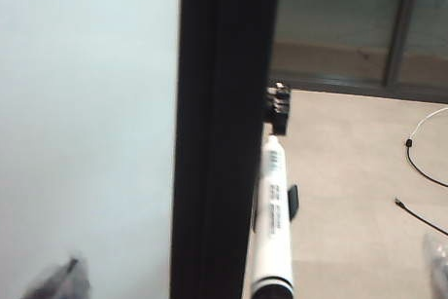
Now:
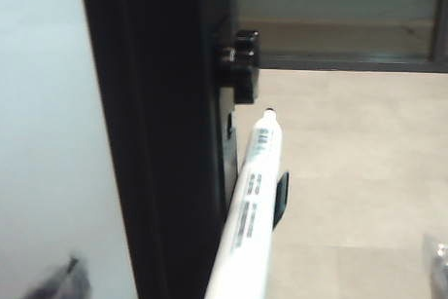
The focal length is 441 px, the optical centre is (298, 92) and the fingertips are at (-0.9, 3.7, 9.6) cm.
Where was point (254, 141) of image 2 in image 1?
[267, 160]
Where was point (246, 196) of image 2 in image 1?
[270, 200]
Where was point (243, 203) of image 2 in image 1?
[270, 205]
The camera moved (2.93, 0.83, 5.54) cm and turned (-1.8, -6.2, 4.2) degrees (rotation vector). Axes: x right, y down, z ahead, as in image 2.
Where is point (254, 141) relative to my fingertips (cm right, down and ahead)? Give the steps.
In image 1: (267, 160)
Lens distortion: small
Corrected for the turn = (267, 160) rotated by (1.8, 6.2, -4.2) degrees = (319, 146)
Disparity in x = 319 - 254 = 65 px
Pixels from centre = 319 - 298 = 21 px
Depth = (focal length × move right - pixels from centre × move ahead) / disparity = (441 × 2.93 - 21 × 5.54) / 65 = (1292.13 - 116.34) / 65 = 1175.79 / 65 = 18.1 cm
Right of the camera = (x - centre x) × depth / focal length = (254 - 298) × 18.1 / 441 = -1.8 cm
Down from the camera = (y - centre y) × depth / focal length = (141 - 92) × 18.1 / 441 = 2.0 cm
Offset = (right, down, depth) - fingertips = (-1.8, 2.0, 18.1) - (-0.9, 3.7, 9.6) = (-0.9, -1.7, 8.5) cm
Between the fingers? no
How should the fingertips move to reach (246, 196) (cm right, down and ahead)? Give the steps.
In image 1: (270, 200)
Lens distortion: small
Corrected for the turn = (270, 200) rotated by (1.8, 6.2, -4.2) degrees = (325, 185)
Disparity in x = 325 - 246 = 79 px
Pixels from centre = 325 - 298 = 27 px
Depth = (focal length × move right - pixels from centre × move ahead) / disparity = (441 × 2.93 - 27 × 5.54) / 79 = (1292.13 - 149.58) / 79 = 1142.55 / 79 = 14.5 cm
Right of the camera = (x - centre x) × depth / focal length = (246 - 298) × 14.5 / 441 = -1.7 cm
Down from the camera = (y - centre y) × depth / focal length = (196 - 92) × 14.5 / 441 = 3.4 cm
Offset = (right, down, depth) - fingertips = (-1.7, 3.4, 14.5) - (-0.9, 3.7, 9.6) = (-0.8, -0.3, 4.9) cm
Between the fingers? no
